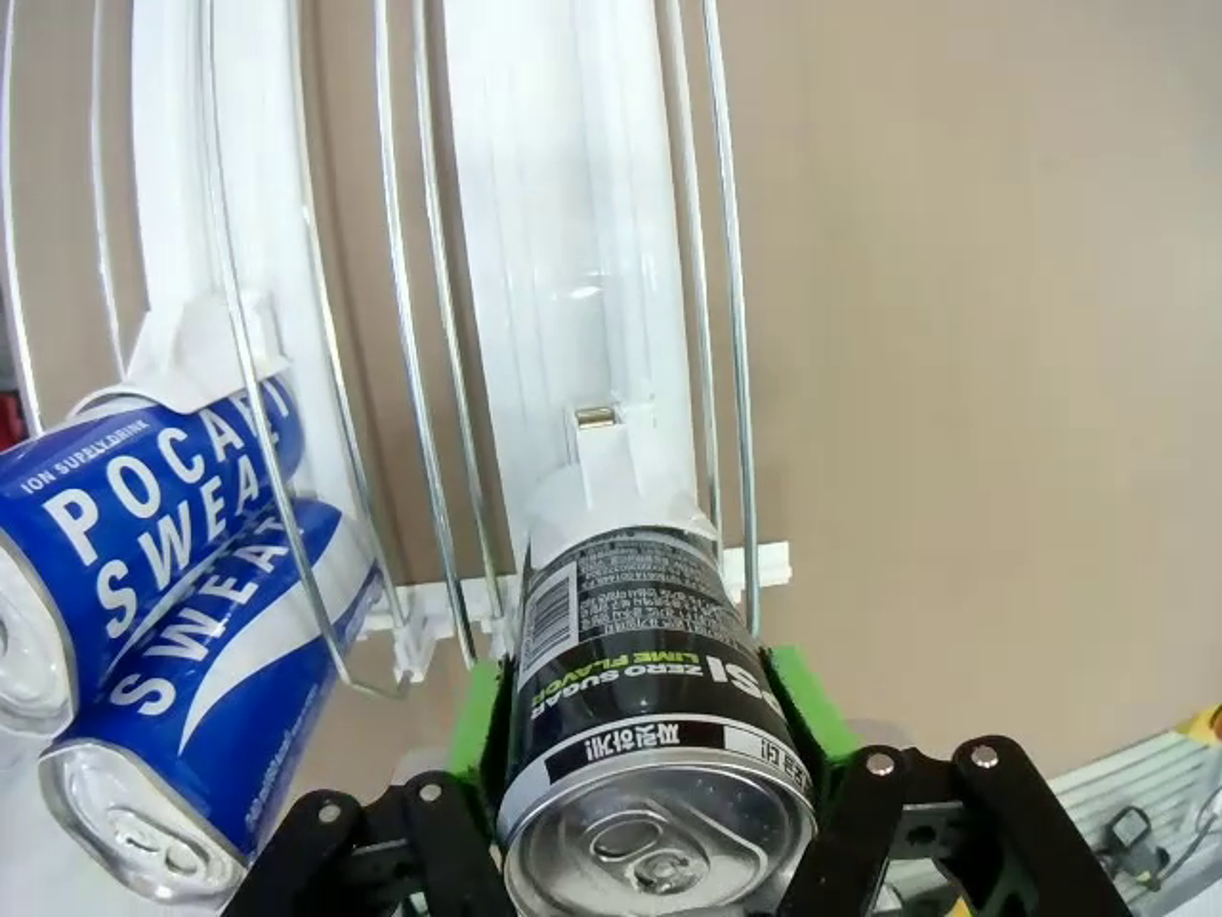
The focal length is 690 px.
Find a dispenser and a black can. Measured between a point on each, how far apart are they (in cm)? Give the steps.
Dispenser: at (575, 287), depth: about 20.7 cm
Black can: at (640, 633), depth: about 12.2 cm
Offset across the image: about 9.1 cm
Depth offset = 20.7 - 12.2 = 8.5 cm
Total distance = sqrt(offset across the image^2 + depth offset^2) = sqrt(9.1^2 + 8.5^2) = 12.5 cm
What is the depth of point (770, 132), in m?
0.20
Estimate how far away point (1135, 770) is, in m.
0.52
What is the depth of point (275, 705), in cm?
13.9
